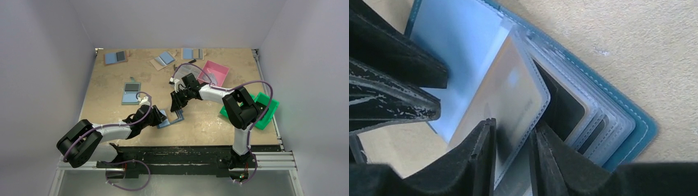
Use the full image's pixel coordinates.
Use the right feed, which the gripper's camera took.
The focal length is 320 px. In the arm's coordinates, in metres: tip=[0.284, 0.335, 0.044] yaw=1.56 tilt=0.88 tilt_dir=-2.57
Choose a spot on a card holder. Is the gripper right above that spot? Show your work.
Card holder: at (633, 123)
Spot straight below the gripper: (512, 135)
Gap right in the image: about 0.047 m
Gap up in the image: about 0.005 m
Image right, in the arm's axes = (cos(yaw), sin(yaw)) = (cos(1.56), sin(1.56)) = (0.011, 1.000)
Image up, in the arm's axes = (-sin(yaw), cos(yaw)) = (-1.000, 0.011)
Move = gap right * image right + gap up * image up = 0.047 * (0.011, 1.000) + 0.005 * (-1.000, 0.011) = (-0.004, 0.047) m
Goal = tip + move = (0.284, 0.335) + (-0.004, 0.047) = (0.280, 0.382) m
Length of the move = sqrt((-0.004)^2 + 0.047^2) = 0.047 m
Lined up (within 0.02 m)? 0.047 >= 0.02, so no
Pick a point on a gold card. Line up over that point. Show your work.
Gold card: at (508, 90)
Spot straight below the gripper: (512, 135)
Gap right in the image: about -0.007 m
Gap up in the image: about 0.019 m
Image right, in the arm's axes = (cos(yaw), sin(yaw)) = (cos(1.56), sin(1.56)) = (0.011, 1.000)
Image up, in the arm's axes = (-sin(yaw), cos(yaw)) = (-1.000, 0.011)
Move = gap right * image right + gap up * image up = -0.007 * (0.011, 1.000) + 0.019 * (-1.000, 0.011) = (-0.019, -0.007) m
Goal = tip + move = (0.284, 0.335) + (-0.019, -0.007) = (0.265, 0.328) m
Length of the move = sqrt((-0.019)^2 + (-0.007)^2) = 0.02025 m
Lined up to begin with (within 0.02 m)? 0.02025 >= 0.02, so no
